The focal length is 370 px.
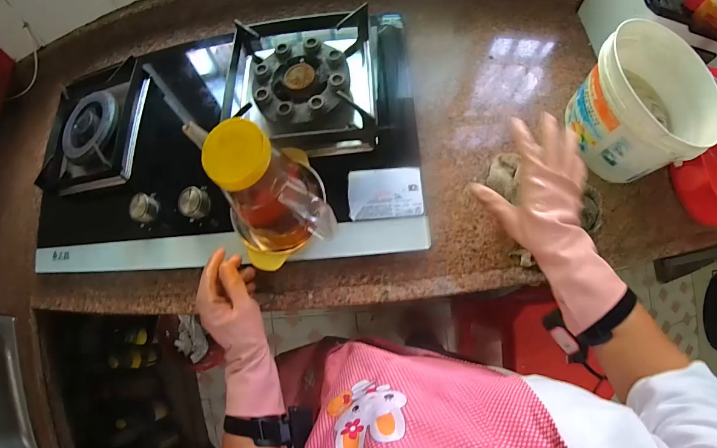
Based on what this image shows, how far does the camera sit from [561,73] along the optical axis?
0.540 meters

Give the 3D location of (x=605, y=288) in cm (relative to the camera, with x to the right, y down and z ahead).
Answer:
(23.9, 6.5, 30.0)

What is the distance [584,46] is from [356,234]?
561mm

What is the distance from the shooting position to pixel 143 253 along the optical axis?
49.1cm

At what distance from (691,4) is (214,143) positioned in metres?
0.721

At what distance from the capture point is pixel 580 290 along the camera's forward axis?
0.312 metres

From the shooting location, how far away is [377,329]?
47.92 inches

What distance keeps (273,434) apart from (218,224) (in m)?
0.306

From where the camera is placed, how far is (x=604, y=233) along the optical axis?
1.565 ft

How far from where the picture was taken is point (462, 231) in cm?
48.8

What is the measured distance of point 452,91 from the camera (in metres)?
0.536

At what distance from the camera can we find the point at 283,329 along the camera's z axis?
123.9 centimetres

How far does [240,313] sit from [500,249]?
1.131 ft

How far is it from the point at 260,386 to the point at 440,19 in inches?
24.48

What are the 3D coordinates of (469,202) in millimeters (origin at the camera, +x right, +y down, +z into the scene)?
(153, -30, 497)

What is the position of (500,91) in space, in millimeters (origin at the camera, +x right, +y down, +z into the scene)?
(221, -213, 533)

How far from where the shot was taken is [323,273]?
487 mm
